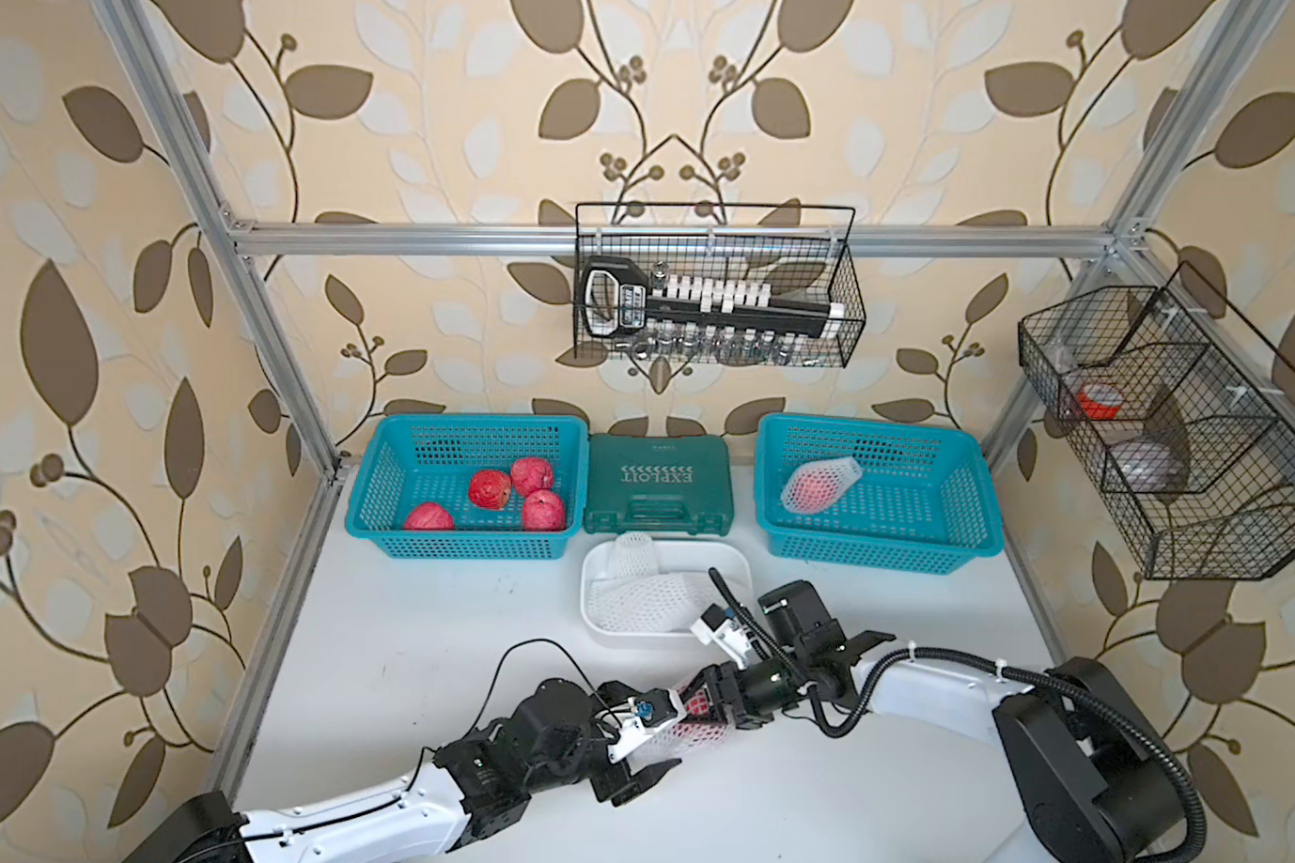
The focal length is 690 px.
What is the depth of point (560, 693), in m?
0.640
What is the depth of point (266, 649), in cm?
105.2
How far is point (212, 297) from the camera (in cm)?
95.0
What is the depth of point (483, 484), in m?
1.121
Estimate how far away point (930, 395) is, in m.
1.159
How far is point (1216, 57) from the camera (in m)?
0.762
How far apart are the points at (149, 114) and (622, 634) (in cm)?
84.7
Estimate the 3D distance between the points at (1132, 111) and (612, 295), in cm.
65.7
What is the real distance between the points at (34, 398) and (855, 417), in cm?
111.2
